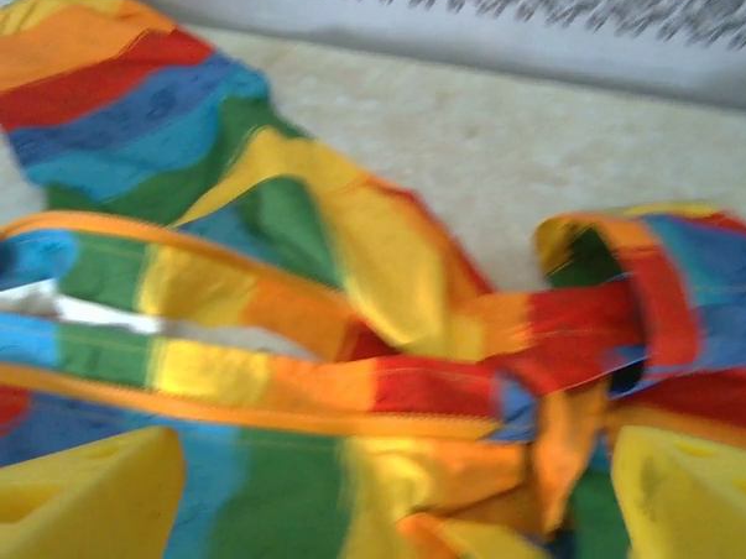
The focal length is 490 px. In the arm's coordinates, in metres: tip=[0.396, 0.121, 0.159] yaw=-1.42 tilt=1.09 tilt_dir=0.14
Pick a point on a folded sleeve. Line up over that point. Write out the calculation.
Folded sleeve: pixel (655, 312)
Spot straight below the gripper: (390, 542)
Error right in the picture ≈ 0.105 m
Error up in the picture ≈ 0.074 m
Picture right, in the arm's axes = (cos(yaw), sin(yaw)) = (cos(-1.42), sin(-1.42)) = (0.150, -0.989)
Picture up, in the arm's axes = (-sin(yaw), cos(yaw)) = (0.989, 0.150)
Move = error right · picture right + error up · picture up = 0.105 · (0.150, -0.989) + 0.074 · (0.989, 0.150) = (0.089, -0.093) m
Goal = tip + move = (0.396, 0.121) + (0.089, -0.093) = (0.485, 0.028) m
Distance to move = √(0.089² + (-0.093)²) = 0.129 m
Lined up before the move (within 0.02 m)? 0.129 ≥ 0.02, so no
